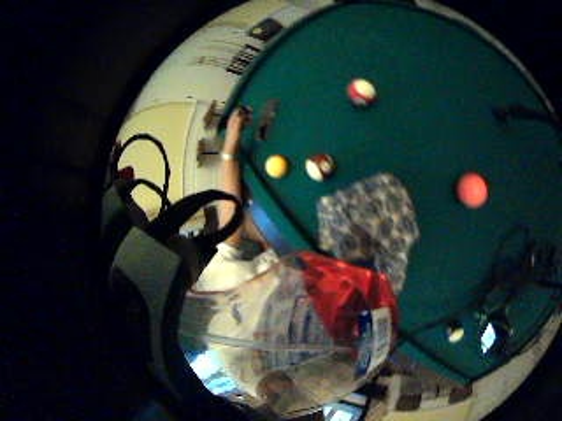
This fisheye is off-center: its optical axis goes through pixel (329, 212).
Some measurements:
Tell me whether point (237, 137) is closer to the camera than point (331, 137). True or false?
false
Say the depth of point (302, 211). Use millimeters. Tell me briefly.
Looking through the camera, point (302, 211) is about 379 millimeters away.
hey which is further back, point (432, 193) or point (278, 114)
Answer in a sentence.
Comparing point (278, 114) and point (432, 193), the more distant object is point (278, 114).
